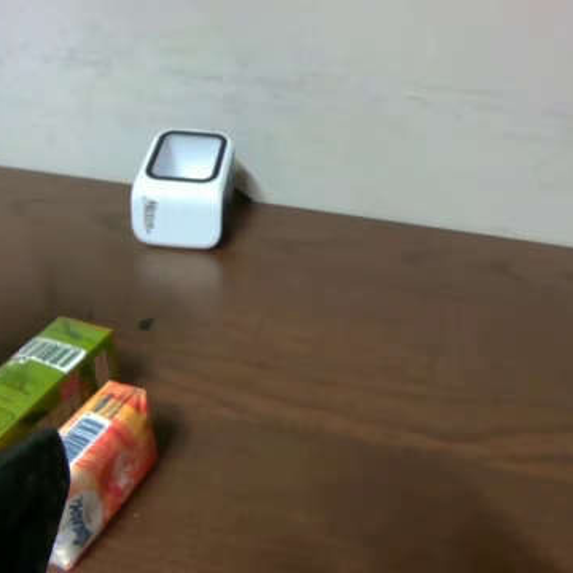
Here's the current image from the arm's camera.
What distance lies between the white scanner and the tips of the gripper?
a) 42.8 cm
b) 100.8 cm
c) 27.9 cm
d) 65.7 cm
a) 42.8 cm
